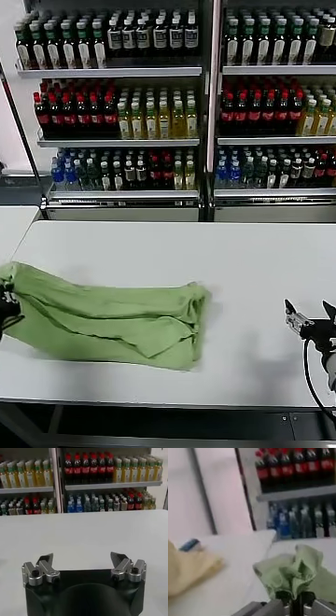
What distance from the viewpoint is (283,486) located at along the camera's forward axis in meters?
1.397

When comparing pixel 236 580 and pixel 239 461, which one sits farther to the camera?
pixel 239 461

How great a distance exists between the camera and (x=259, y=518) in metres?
1.654

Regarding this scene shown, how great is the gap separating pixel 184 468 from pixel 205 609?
199.2 centimetres

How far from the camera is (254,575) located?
51.1 centimetres

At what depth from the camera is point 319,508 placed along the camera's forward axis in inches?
57.61

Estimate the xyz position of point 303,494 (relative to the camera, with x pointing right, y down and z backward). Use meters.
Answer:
(0.287, -0.211, -1.337)

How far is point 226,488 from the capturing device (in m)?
2.231

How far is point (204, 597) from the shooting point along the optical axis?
48.0 centimetres

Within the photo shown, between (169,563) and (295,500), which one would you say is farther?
(295,500)

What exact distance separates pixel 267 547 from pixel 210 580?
0.168m

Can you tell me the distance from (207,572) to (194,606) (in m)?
0.097

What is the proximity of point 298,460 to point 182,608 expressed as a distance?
1.071m

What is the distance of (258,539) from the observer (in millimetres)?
667

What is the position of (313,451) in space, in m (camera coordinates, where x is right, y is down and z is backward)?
(0.332, -0.433, -1.283)

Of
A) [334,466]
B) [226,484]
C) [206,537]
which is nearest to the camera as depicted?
[206,537]

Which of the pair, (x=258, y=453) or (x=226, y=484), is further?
(x=226, y=484)

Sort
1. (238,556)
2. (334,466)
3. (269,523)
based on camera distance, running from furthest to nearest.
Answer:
(269,523), (334,466), (238,556)

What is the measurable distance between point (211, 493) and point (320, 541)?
72.02 inches

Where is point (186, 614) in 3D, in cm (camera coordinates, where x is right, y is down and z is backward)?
(-11.4, 14.7, -44.4)

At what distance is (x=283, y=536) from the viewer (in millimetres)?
1490

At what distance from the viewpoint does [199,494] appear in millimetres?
2297

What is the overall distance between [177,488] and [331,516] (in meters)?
1.519
